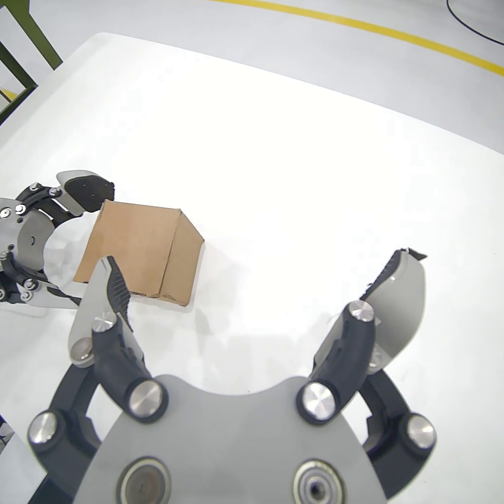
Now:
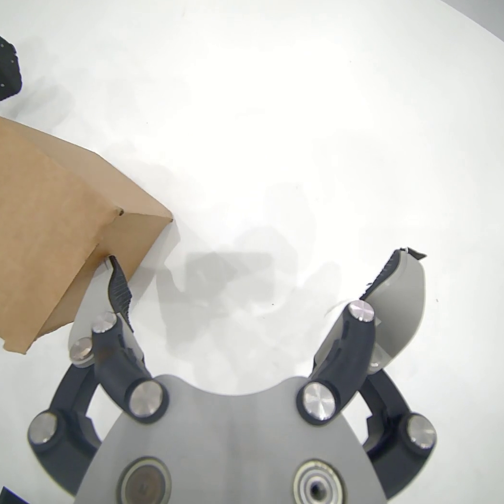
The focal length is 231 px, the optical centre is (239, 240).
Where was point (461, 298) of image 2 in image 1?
[438, 312]
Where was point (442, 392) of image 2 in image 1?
[437, 395]
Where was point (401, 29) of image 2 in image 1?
[370, 133]
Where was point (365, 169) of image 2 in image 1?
[350, 220]
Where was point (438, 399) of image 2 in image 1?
[434, 402]
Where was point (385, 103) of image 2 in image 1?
[360, 178]
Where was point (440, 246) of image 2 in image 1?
hidden
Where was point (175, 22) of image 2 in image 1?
[227, 138]
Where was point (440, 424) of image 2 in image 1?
[440, 427]
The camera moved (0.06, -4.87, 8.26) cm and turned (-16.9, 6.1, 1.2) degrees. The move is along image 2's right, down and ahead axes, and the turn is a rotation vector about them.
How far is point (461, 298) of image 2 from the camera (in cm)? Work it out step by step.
Same point in image 1: (438, 312)
Lens distortion: too large to triangulate
Depth: about 17.5 cm
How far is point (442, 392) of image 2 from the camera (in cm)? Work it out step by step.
Same point in image 1: (437, 395)
Lens distortion: too large to triangulate
Depth: about 17.4 cm
